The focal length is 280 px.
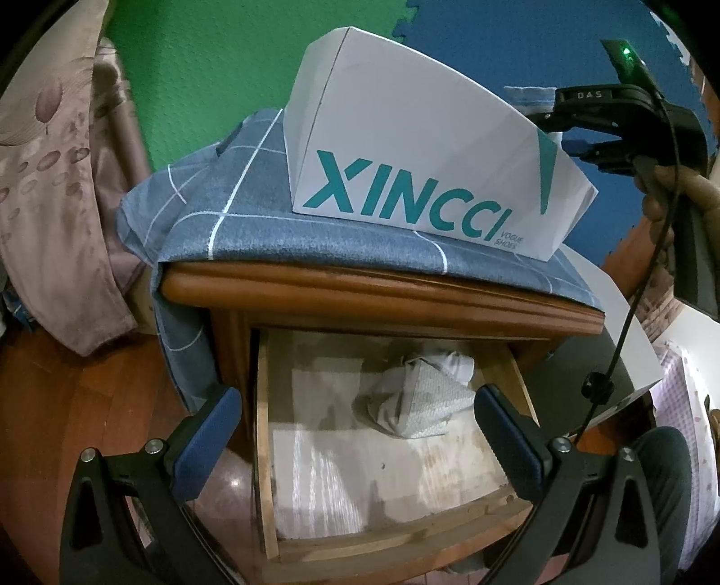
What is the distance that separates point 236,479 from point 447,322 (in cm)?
48.7

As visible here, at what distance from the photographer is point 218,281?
121mm

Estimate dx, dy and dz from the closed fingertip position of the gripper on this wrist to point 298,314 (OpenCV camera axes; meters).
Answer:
(-0.031, -0.031, 0.011)

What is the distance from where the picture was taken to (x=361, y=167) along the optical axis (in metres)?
0.14

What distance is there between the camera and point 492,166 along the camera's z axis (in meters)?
0.15

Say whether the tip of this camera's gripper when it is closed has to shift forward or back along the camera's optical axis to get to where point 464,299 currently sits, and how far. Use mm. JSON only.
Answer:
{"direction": "forward", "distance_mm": 37}

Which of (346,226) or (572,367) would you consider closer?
(346,226)

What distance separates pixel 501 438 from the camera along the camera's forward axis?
0.08 m

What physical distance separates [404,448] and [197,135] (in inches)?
25.10

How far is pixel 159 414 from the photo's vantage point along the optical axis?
43.5 cm

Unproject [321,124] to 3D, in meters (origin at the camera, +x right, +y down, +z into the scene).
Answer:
(-0.018, -0.091, 0.117)

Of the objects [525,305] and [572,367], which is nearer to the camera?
[525,305]

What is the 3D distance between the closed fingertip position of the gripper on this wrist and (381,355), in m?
0.26

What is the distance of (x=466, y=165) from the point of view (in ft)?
0.49

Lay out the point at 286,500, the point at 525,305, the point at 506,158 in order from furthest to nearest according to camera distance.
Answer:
the point at 286,500 → the point at 525,305 → the point at 506,158

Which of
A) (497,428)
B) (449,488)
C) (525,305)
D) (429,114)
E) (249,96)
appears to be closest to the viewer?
(497,428)

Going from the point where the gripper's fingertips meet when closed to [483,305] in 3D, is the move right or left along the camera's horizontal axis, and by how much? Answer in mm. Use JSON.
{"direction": "right", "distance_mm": 86}

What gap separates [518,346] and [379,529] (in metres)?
0.33

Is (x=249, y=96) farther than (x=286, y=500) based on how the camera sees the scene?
Yes

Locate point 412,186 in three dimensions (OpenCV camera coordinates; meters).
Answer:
(0.034, -0.074, 0.158)

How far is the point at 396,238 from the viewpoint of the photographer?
0.501ft

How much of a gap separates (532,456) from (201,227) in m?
0.17

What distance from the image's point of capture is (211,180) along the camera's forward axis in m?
0.16

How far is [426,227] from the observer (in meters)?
0.19

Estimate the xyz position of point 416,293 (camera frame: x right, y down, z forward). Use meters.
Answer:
(0.033, -0.007, 0.155)

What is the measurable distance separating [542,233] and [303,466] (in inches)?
13.51

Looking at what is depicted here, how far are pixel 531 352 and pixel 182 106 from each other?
75.7cm
